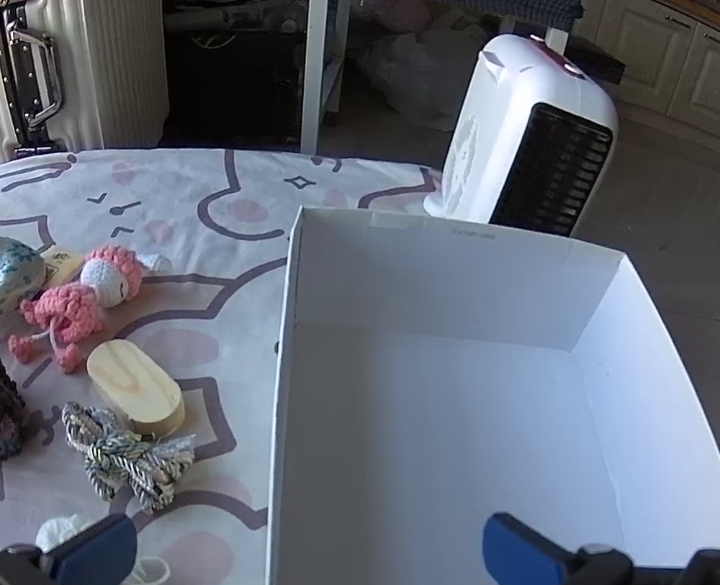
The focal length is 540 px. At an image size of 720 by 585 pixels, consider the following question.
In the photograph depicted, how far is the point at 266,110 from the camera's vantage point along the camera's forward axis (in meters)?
1.003

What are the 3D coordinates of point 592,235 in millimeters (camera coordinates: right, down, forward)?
(453, -124, 975)

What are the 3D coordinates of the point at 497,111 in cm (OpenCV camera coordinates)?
(11.9, -15.9, 43.6)

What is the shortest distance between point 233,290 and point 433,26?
103.5cm

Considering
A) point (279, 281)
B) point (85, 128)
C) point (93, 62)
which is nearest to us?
point (279, 281)

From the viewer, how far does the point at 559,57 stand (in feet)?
1.449

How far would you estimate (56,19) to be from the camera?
0.542m

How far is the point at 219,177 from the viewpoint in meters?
0.618

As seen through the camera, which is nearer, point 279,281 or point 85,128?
point 279,281

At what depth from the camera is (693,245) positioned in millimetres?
1045

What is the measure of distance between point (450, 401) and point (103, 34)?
0.633m

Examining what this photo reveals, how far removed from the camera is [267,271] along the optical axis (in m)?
0.500

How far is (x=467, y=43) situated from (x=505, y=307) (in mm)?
968

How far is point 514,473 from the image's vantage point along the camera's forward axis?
0.367 metres

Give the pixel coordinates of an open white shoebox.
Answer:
(304, 391)

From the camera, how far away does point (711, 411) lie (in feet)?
2.216

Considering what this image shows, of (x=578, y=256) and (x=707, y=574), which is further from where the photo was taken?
(x=578, y=256)

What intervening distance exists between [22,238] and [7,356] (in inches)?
7.45
